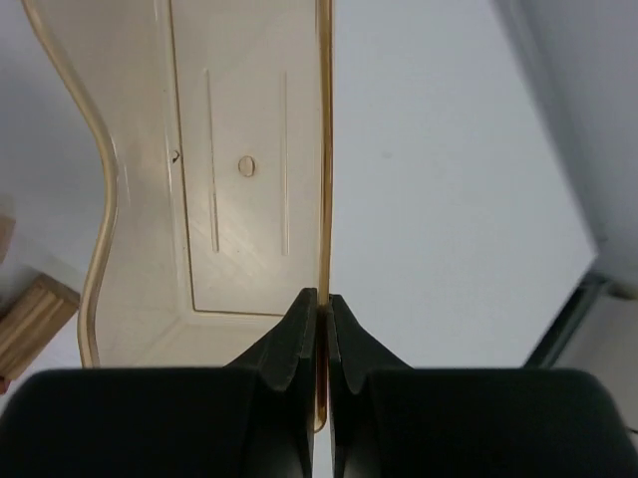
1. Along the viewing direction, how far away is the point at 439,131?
433 millimetres
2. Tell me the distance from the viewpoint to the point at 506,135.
492 millimetres
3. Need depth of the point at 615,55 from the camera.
422 millimetres
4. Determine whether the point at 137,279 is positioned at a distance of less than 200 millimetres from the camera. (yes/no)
No
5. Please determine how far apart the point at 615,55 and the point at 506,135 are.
131 millimetres
